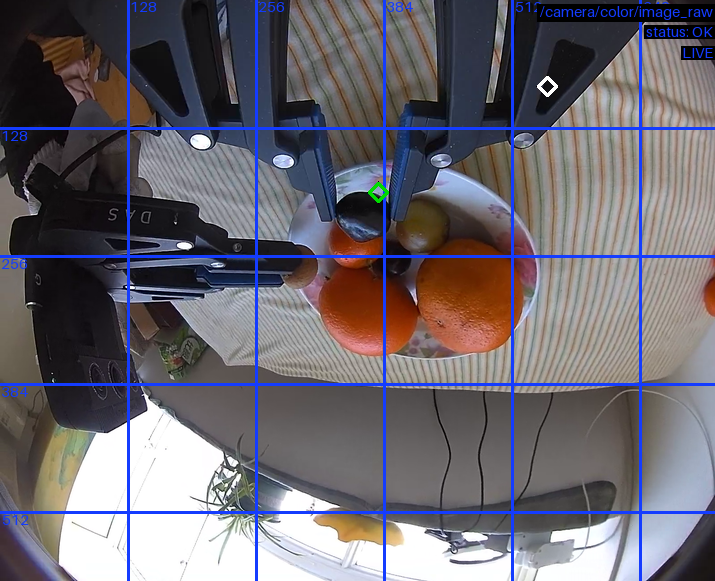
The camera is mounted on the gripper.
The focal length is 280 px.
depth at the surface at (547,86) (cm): 4.5
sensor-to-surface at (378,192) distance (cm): 15.7
